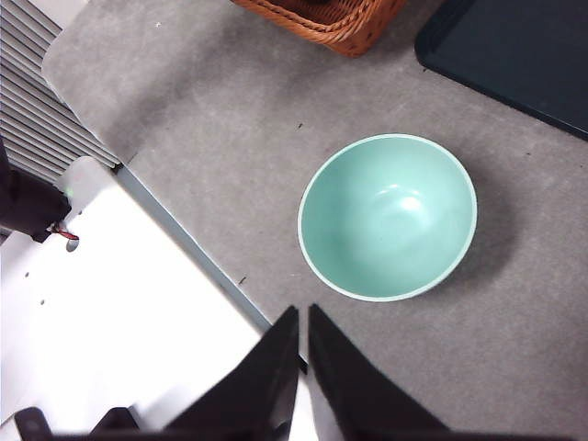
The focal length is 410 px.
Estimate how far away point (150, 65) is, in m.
0.525
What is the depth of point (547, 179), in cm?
29.5
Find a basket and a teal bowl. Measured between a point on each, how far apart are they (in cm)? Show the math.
Basket: at (347, 27), depth ≈ 33.9 cm
Teal bowl: at (387, 215), depth ≈ 33.5 cm
Difference across the image ≈ 15.7 cm
Depth difference = 33.9 - 33.5 = 0.4 cm
Total distance = √(difference across the image² + depth difference²) = √(15.7² + 0.4²) = 15.7 cm
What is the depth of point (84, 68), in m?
0.583
